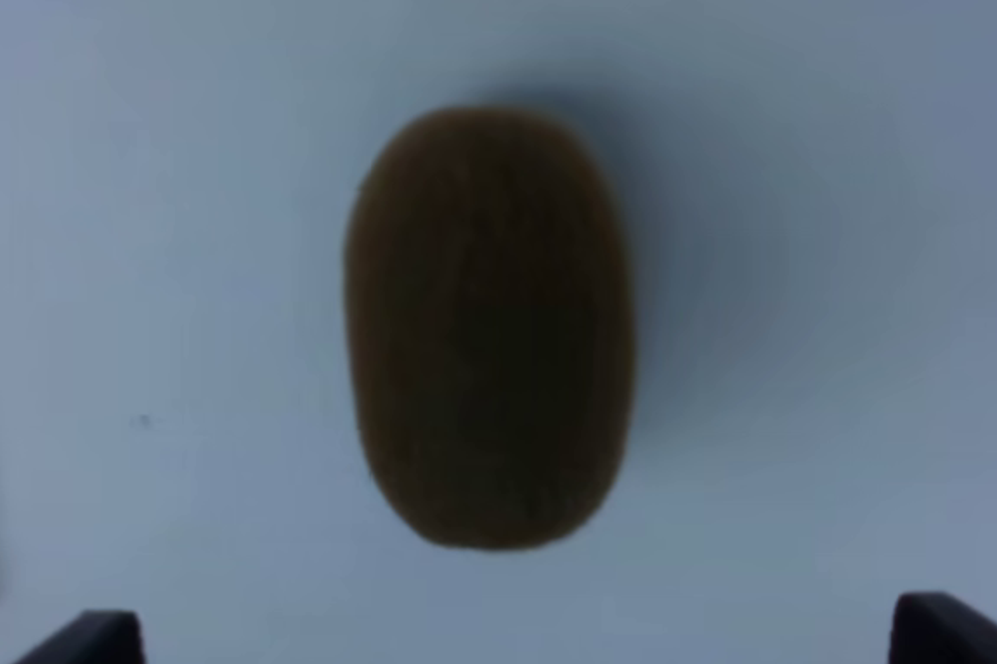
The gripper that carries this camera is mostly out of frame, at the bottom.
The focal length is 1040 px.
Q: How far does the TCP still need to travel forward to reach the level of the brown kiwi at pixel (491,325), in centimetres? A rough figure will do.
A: Approx. 7cm.
